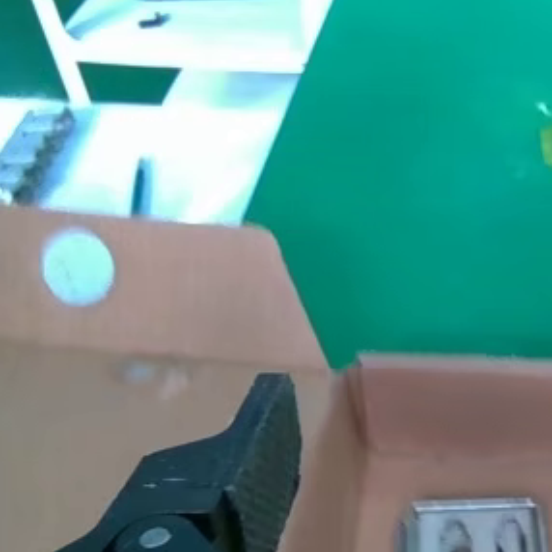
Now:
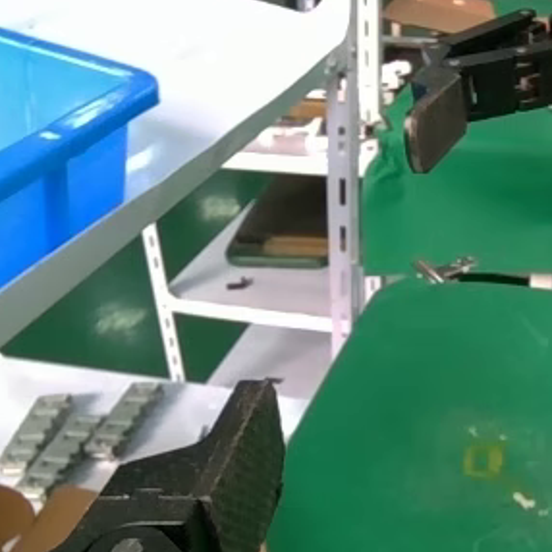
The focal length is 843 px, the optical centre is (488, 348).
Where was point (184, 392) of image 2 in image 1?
[100, 116]
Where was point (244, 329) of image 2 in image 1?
[174, 74]
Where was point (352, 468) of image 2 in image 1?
[379, 168]
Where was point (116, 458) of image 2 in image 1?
[22, 208]
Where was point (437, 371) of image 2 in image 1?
[471, 35]
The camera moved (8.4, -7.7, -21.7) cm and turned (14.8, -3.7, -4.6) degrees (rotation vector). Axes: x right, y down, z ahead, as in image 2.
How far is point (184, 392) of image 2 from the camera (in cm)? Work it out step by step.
Match in image 1: (100, 116)
Lens distortion: small
Without the rotation = (100, 116) rotated by (-14.8, 3.7, 4.6) degrees = (188, 316)
Parallax in y = 316 - 392 = -76 px
Pixels from centre = 316 - 348 = -32 px
Depth = (focal length × move down - pixels from centre × move ahead) / parallax = (843 × (-7.7) - (-32) × (-21.7)) / (-76) = (-6491.1 - 694.4) / (-76) = -7185.5 / (-76) = 94.5 cm
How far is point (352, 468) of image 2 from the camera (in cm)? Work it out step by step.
Match in image 1: (379, 168)
Lens distortion: small
Without the rotation = (379, 168) rotated by (-14.8, 3.7, 4.6) degrees = (442, 383)
Parallax in x = 442 - 352 = 90 px
Pixels from centre = 442 - 488 = -46 px
Depth = (focal length × move right - pixels from centre × move ahead) / parallax = (843 × 8.4 - (-46) × (-21.7)) / 90 = (7081.2 - 998.2) / 90 = 6083 / 90 = 67.6 cm
